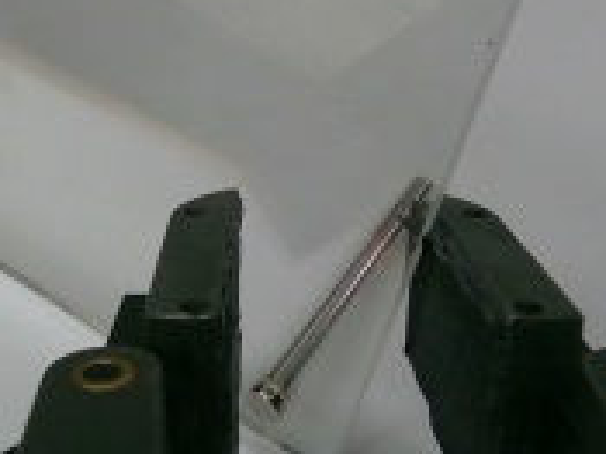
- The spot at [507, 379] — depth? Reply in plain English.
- I'd estimate 76mm.
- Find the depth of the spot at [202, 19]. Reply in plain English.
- 213mm or so.
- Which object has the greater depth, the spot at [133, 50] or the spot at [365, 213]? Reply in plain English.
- The spot at [133, 50] lies farther out.
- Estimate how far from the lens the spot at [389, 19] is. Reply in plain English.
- Somewhere near 209mm.
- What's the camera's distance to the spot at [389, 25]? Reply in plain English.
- 208mm, roughly.
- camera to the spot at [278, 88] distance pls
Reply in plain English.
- Depth: 200mm.
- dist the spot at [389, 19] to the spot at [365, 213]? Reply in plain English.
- Looks like 63mm.
